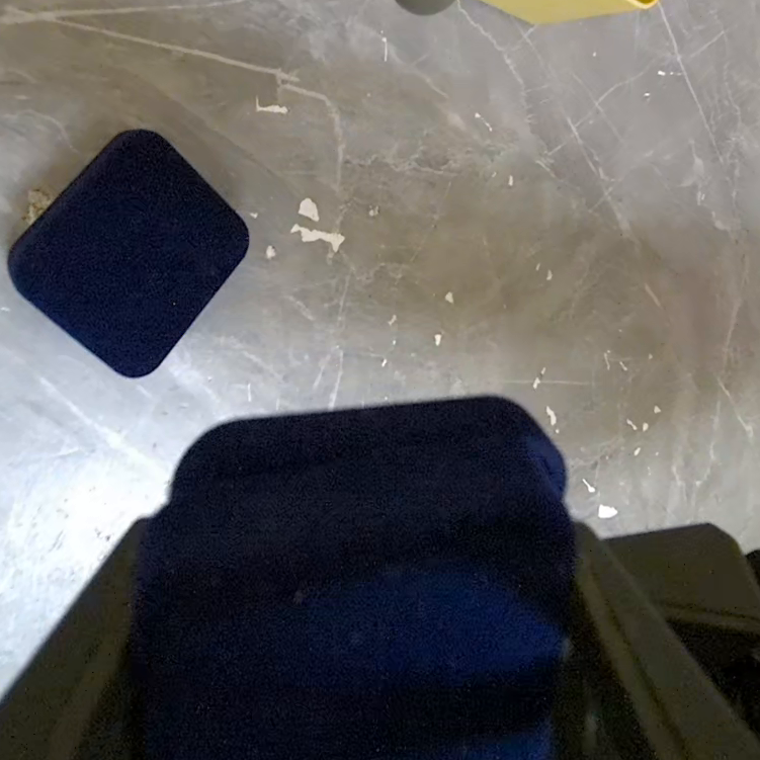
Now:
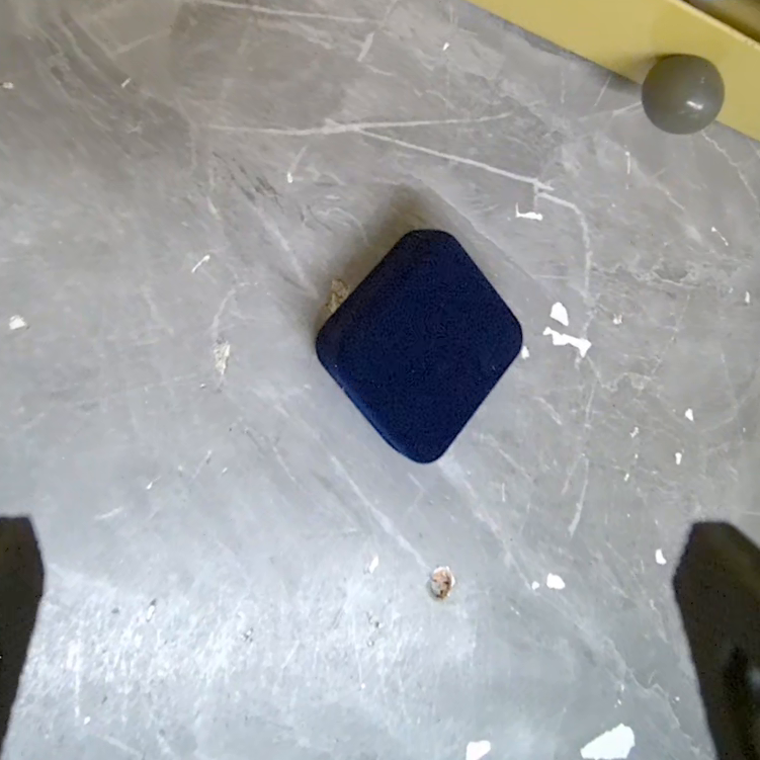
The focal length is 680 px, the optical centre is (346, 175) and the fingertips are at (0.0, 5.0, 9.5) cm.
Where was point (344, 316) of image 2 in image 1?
[37, 232]
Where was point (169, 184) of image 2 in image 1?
out of view
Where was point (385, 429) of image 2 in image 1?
[91, 347]
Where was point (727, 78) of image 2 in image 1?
out of view
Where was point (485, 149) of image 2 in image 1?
[216, 38]
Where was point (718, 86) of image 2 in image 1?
out of view
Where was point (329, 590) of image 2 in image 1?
[47, 513]
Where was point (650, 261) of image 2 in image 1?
[408, 150]
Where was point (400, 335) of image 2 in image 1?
[101, 249]
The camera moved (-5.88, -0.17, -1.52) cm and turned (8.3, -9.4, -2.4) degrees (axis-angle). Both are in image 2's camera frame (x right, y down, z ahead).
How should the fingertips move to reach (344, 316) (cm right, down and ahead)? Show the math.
Match in image 1: (37, 232)
Lens distortion: small
Corrected for the turn = (37, 232) rotated by (-8.3, 9.4, 2.4) degrees = (155, 317)
Disparity in x = 155 - 344 = -189 px
Pixels from centre = 155 - 346 = -191 px
Depth = (focal length × move right - pixels from centre × move ahead) / disparity = (680 × (-5.88) - (-191) × (-1.52)) / (-189) = (-3998.4 - 290.32) / (-189) = -4288.72 / (-189) = 22.7 cm
Right of the camera ≈ -0.1 cm
Down from the camera ≈ 4.4 cm
Offset = (right, down, depth) - fingertips = (-0.1, 4.4, 22.7) - (0.0, 5.0, 9.5) = (-0.1, -0.6, 13.2) cm
If I closed now, would that point be between the fingertips? no
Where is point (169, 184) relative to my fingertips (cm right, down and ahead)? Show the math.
Match in image 1: out of view, so can't triangulate
Estimated depth ≈ 21.6 cm
Right of the camera = (x - centre x) × depth / focal length = (169 - 346) × 21.6 / 680 = -5.6 cm
Down from the camera = (y - centre y) × depth / focal length = (184 - 175) × 21.6 / 680 = 0.3 cm
Offset = (right, down, depth) - fingertips = (-5.6, 0.3, 21.6) - (0.0, 5.0, 9.5) = (-5.6, -4.7, 12.1) cm
If I closed now, would that point be between the fingertips? no
